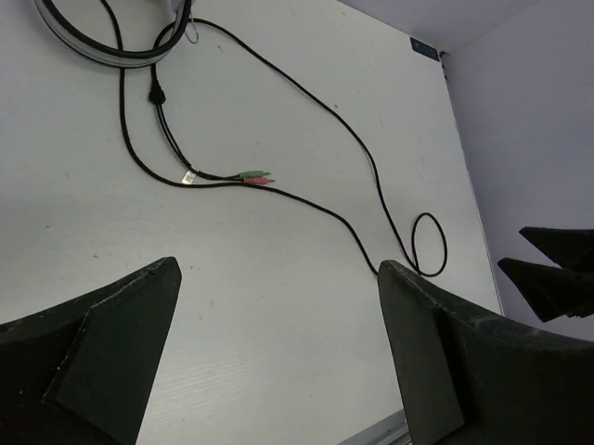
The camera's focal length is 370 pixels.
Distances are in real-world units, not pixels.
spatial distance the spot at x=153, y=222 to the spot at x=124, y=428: 29.5 centimetres
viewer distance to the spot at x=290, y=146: 50.7 centimetres
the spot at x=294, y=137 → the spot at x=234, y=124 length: 9.5 centimetres
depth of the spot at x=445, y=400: 8.4 centimetres
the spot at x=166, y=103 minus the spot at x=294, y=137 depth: -10.5 centimetres
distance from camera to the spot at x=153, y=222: 37.7 centimetres
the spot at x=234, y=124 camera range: 46.0 centimetres
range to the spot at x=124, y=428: 10.4 centimetres
